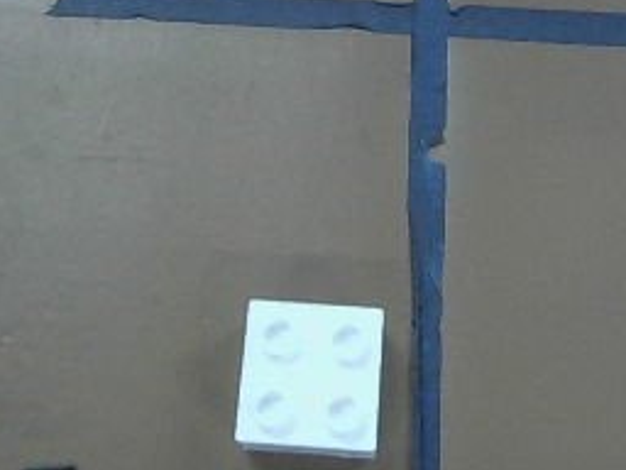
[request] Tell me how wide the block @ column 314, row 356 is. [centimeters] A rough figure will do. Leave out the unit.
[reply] 3
